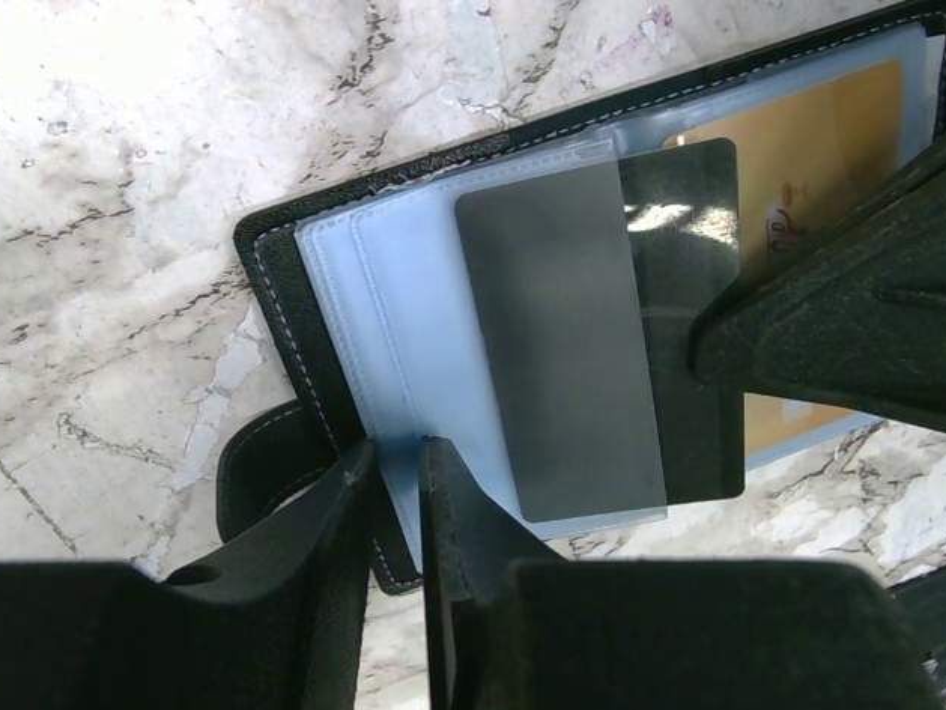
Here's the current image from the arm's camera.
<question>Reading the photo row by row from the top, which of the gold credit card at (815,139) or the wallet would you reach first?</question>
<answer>the gold credit card</answer>
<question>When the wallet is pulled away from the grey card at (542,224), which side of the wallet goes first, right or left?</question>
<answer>left</answer>
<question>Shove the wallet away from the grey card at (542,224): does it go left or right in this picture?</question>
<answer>left</answer>
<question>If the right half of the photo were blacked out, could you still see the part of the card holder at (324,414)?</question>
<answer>yes</answer>
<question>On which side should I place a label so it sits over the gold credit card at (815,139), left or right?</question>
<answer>right</answer>
